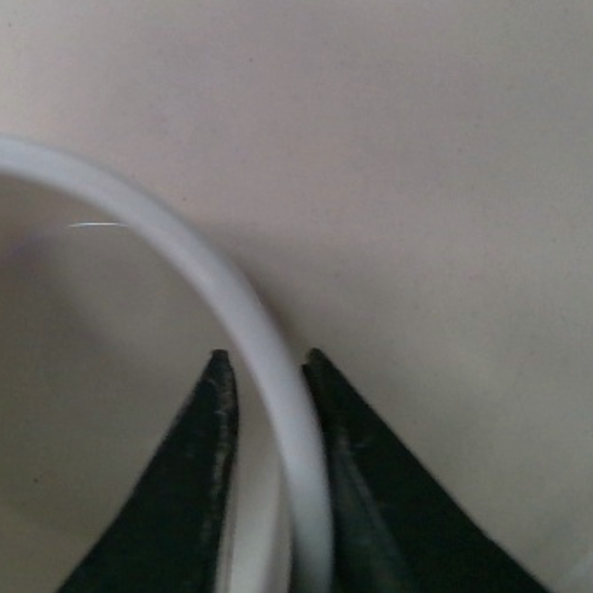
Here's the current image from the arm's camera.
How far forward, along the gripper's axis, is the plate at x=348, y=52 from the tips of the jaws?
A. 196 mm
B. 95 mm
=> B. 95 mm
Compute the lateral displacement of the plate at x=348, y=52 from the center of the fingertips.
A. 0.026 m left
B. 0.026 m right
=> B. 0.026 m right
